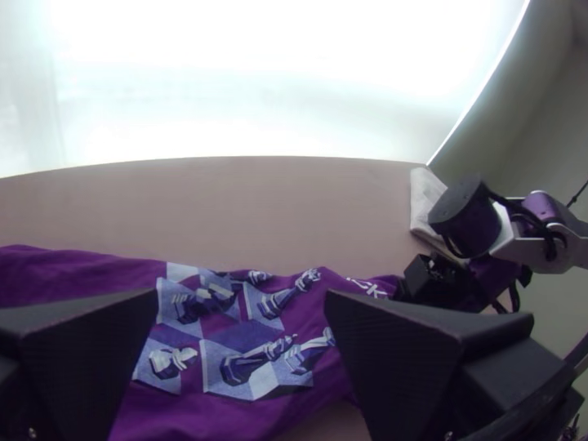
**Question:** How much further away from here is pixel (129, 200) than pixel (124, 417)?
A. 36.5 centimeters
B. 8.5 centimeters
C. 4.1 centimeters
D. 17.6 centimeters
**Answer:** D

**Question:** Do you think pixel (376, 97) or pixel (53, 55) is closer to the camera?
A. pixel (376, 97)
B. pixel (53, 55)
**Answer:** B

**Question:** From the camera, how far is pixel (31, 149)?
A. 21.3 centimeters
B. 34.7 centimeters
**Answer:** B

